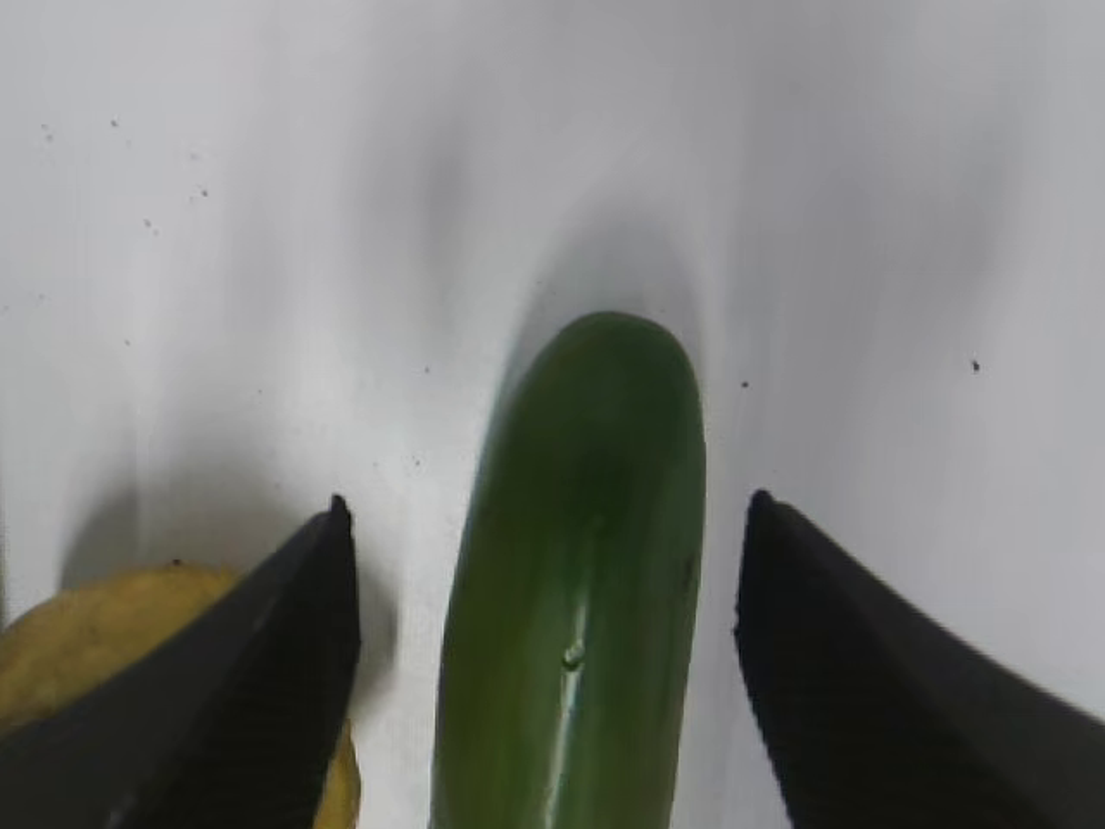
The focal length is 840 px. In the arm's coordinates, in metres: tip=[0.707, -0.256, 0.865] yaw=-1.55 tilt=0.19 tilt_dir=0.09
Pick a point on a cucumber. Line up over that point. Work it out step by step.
Cucumber: pixel (577, 586)
Where the gripper would land: (547, 514)
Offset right in the image ≈ 0.005 m
Offset up in the image ≈ -0.010 m
Image right, in the arm's axes = (cos(yaw), sin(yaw)) = (cos(-1.55), sin(-1.55)) = (0.021, -1.000)
Image up, in the arm's axes = (-sin(yaw), cos(yaw)) = (1.000, 0.021)
Move = offset right × image right + offset up × image up = 0.005 × (0.021, -1.000) + (-0.010) × (1.000, 0.021) = (-0.010, -0.005) m
Goal = tip + move = (0.707, -0.256) + (-0.010, -0.005) = (0.697, -0.261) m
Distance to move = √((-0.010)² + (-0.005)²) = 0.011 m
Lined up before moving (within 0.02 m)? 0.011 < 0.02, so yes
